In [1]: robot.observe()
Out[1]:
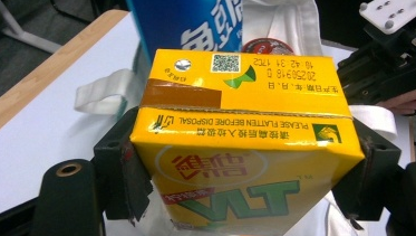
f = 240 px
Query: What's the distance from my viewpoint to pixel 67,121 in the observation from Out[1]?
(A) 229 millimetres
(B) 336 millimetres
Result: (B) 336 millimetres
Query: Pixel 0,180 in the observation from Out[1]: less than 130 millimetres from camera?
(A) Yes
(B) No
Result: (B) No
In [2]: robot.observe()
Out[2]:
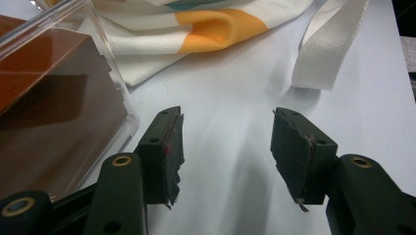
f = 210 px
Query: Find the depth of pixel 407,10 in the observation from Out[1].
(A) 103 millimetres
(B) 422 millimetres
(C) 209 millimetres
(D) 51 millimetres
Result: (C) 209 millimetres
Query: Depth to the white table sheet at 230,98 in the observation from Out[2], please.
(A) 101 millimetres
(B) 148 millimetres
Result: (B) 148 millimetres
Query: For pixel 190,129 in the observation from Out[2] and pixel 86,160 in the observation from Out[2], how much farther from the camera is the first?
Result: 25 millimetres.
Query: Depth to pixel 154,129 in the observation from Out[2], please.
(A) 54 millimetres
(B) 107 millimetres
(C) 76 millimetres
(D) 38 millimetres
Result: (C) 76 millimetres
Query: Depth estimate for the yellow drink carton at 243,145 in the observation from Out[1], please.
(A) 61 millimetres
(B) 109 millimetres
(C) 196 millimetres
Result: (A) 61 millimetres
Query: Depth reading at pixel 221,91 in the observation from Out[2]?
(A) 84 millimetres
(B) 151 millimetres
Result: (B) 151 millimetres
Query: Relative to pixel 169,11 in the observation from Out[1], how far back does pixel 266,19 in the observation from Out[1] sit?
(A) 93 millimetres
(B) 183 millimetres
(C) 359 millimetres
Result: (B) 183 millimetres
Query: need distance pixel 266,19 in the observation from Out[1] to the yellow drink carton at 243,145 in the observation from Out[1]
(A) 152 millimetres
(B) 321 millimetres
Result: (B) 321 millimetres
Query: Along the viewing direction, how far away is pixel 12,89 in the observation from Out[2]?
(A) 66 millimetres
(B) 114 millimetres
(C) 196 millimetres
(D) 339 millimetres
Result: (A) 66 millimetres
